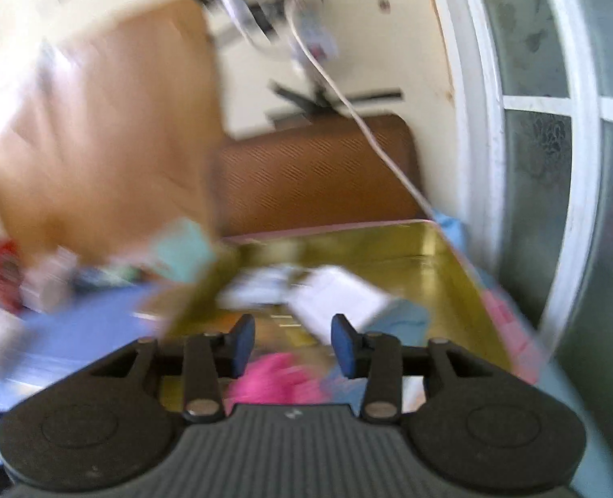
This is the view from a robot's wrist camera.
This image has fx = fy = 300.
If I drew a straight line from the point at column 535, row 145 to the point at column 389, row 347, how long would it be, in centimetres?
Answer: roughly 40.3 cm
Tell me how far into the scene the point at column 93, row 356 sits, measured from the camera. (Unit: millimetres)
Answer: roughly 313 mm
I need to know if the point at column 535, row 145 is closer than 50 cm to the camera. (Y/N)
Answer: Y
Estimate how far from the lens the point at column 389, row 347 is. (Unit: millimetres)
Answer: roughly 85 mm
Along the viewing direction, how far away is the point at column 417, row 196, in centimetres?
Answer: roughly 44.8 cm
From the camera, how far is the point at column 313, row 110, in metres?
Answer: roughly 0.447 m
